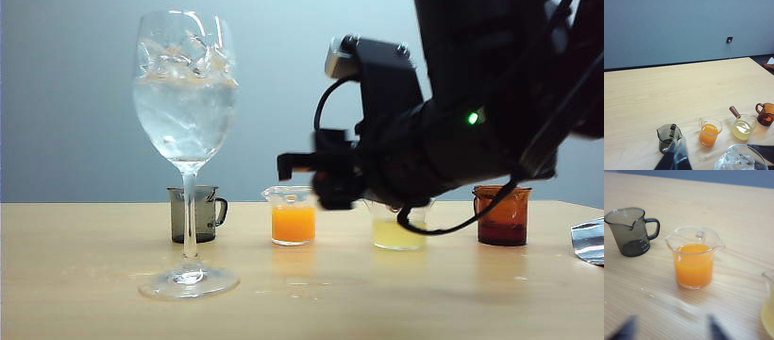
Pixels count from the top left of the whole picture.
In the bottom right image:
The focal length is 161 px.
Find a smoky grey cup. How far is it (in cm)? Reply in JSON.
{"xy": [631, 232], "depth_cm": 23.0}
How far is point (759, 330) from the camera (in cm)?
16.0
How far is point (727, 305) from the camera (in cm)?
18.4
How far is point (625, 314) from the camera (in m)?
0.180
